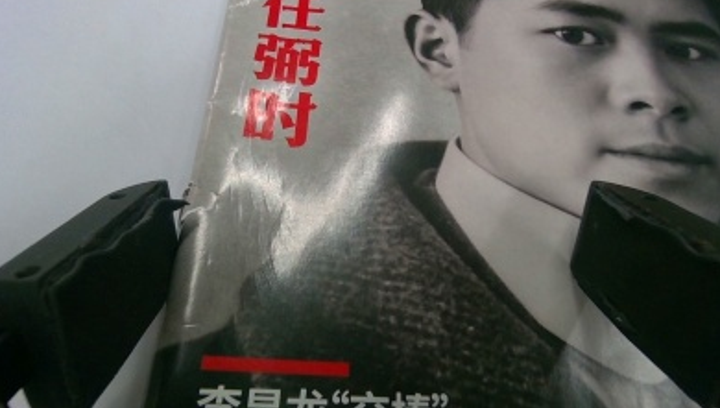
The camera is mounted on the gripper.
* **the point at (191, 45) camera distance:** 11.9 centimetres.
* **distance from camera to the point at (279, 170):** 9.3 centimetres.
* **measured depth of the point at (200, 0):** 12.6 centimetres.
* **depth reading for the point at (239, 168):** 9.3 centimetres.
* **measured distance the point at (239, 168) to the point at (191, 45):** 5.3 centimetres.
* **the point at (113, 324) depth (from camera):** 6.5 centimetres.
